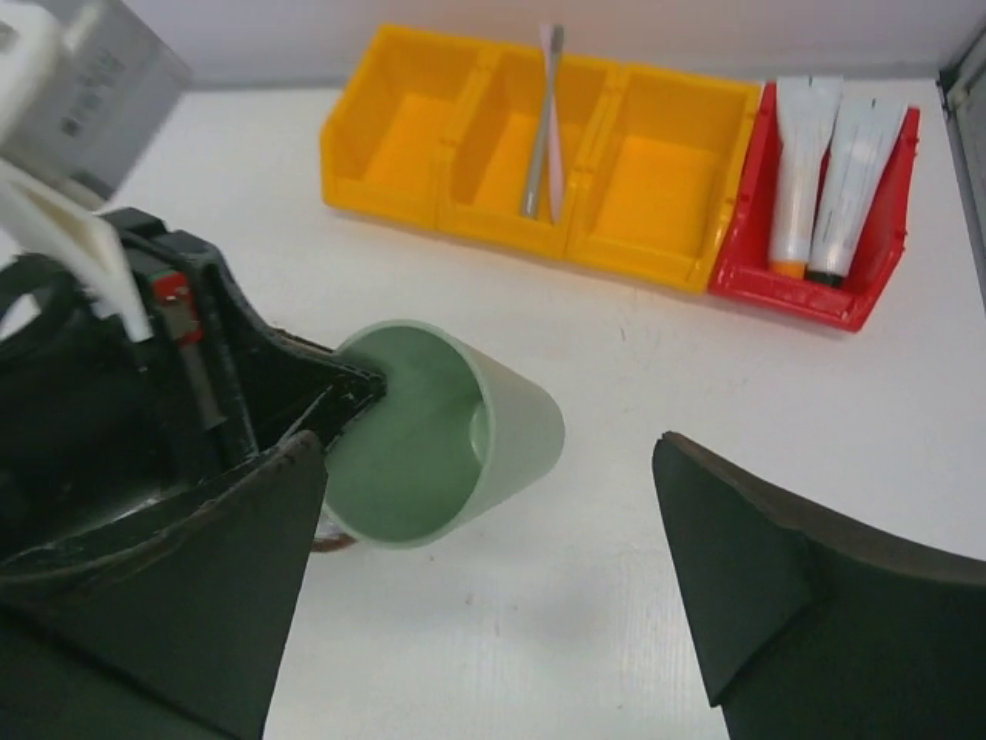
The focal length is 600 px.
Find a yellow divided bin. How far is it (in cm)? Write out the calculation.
Position in the image: (658, 184)
Edges: (635, 277), (686, 75)
Size in pixels = sqrt((686 - 635)^2 + (277 - 75)^2) = 208 px
True size: about 18.2 cm
Depth = focal length * true size / size in pixels = 600 * 18.2 / 208 = 52.5 cm
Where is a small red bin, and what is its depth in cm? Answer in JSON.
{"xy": [741, 276], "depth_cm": 47.4}
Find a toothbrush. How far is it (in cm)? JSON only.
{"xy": [529, 208], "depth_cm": 54.9}
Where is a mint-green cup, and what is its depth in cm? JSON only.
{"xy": [464, 432], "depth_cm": 34.7}
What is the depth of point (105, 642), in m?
0.066
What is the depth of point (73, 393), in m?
0.153
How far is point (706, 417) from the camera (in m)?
0.481
